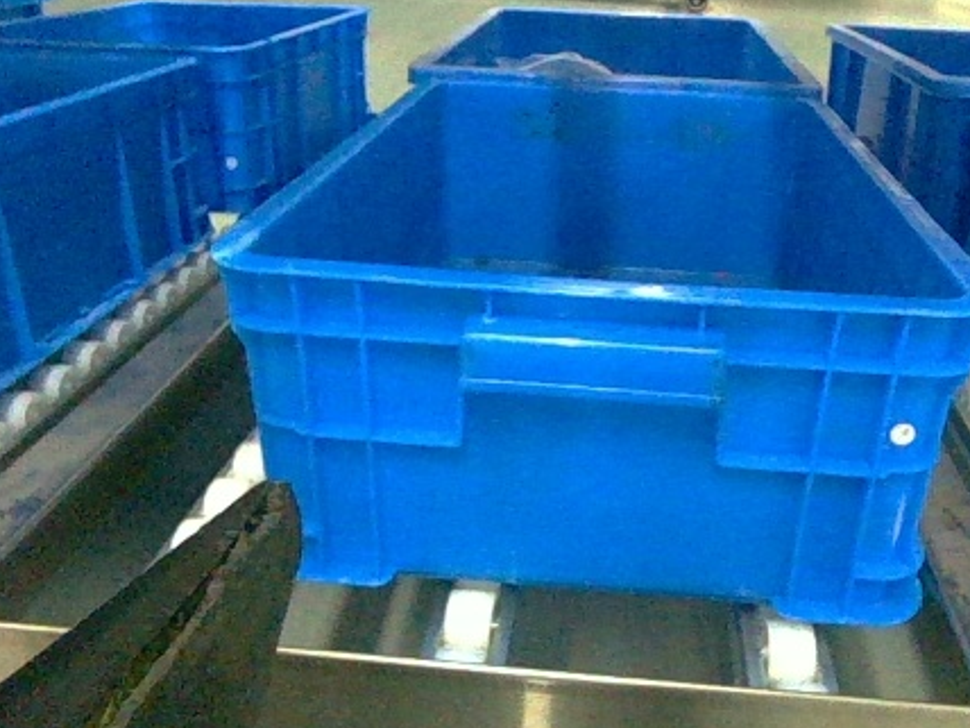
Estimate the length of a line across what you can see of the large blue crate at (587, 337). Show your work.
Physical size ≈ 29.8 cm
Endpoints: (231, 309), (968, 368)
Apparent size = sqrt((968 - 231)^2 + (368 - 309)^2) = 739 px
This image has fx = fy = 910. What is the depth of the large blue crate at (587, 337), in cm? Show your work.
Depth = focal length * physical size / apparent size = 910 * 29.8 / 739 = 36.7 cm
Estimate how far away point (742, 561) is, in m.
0.406
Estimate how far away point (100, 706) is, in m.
0.066
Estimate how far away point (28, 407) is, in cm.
56.8
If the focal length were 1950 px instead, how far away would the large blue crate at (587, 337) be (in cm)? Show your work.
Depth = focal length * physical size / apparent size = 1950 * 29.8 / 739 = 78.6 cm
